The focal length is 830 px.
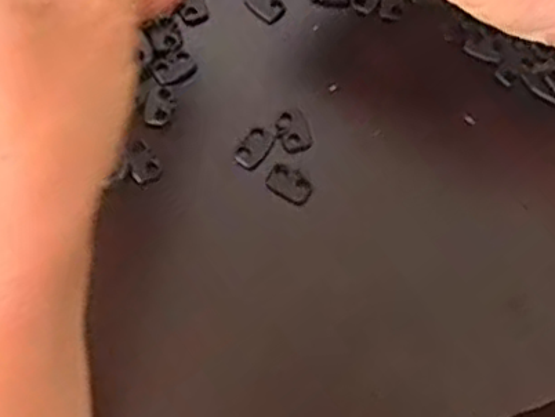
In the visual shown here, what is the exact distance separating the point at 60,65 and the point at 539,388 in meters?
0.212

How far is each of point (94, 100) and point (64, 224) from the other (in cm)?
4.0

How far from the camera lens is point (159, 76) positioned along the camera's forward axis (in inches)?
14.12

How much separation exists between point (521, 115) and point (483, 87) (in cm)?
2.0

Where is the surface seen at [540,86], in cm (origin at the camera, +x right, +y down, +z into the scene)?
(11.5, -5.3, 36.5)

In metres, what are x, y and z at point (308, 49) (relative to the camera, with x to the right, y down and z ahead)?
(0.014, -0.072, 0.375)

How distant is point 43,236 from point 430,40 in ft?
0.664

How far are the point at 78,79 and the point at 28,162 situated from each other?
0.101 feet

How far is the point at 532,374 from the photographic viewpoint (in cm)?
32.4

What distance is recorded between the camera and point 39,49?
0.826 feet

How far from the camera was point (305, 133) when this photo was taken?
1.162 ft

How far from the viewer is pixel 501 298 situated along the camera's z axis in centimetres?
33.8

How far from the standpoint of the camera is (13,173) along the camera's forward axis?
247 mm

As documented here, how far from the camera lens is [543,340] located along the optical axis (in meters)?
0.329

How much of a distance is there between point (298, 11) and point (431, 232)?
0.380ft

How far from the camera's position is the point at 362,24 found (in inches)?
14.72

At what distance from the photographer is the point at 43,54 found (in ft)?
0.827

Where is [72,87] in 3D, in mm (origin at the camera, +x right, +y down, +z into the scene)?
(-63, -37, 256)
